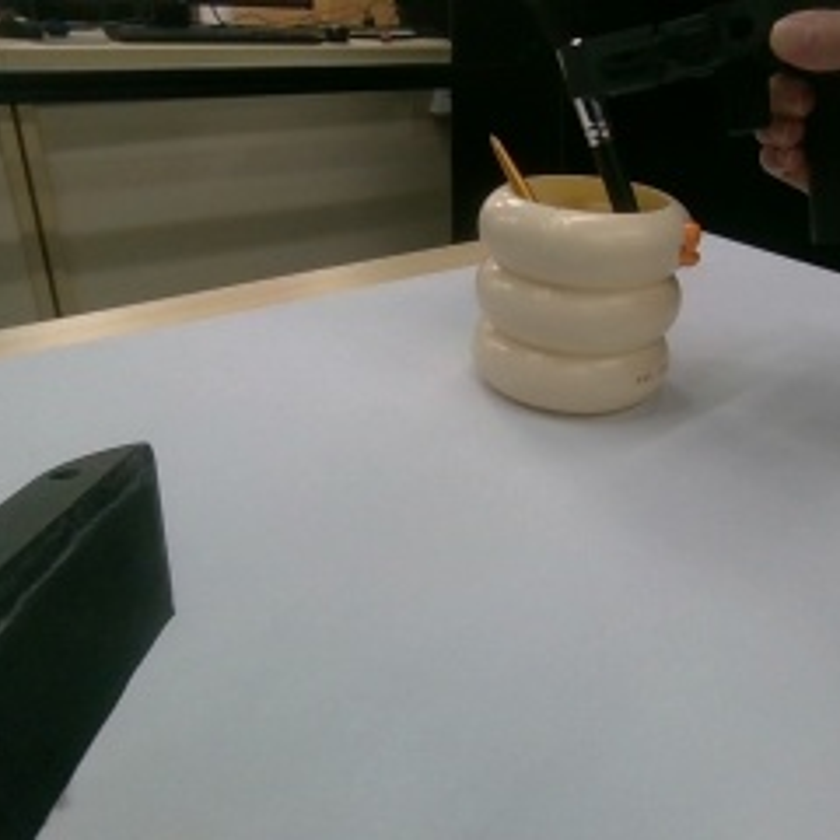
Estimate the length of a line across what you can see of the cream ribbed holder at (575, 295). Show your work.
Actual size ≈ 9.3 cm
Edge pixels: (482, 266), (672, 314)
Size in pixels = sqrt((672 - 482)^2 + (314 - 266)^2) = 196 px
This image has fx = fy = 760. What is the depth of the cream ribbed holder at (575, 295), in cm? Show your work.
Depth = focal length * actual size / size in pixels = 760 * 9.3 / 196 = 36.1 cm
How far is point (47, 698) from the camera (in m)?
0.07
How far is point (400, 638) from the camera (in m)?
0.24
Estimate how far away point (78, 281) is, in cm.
150.0
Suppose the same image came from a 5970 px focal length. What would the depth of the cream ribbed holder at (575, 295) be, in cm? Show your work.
Depth = focal length * actual size / size in pixels = 5970 * 9.3 / 196 = 283.3 cm
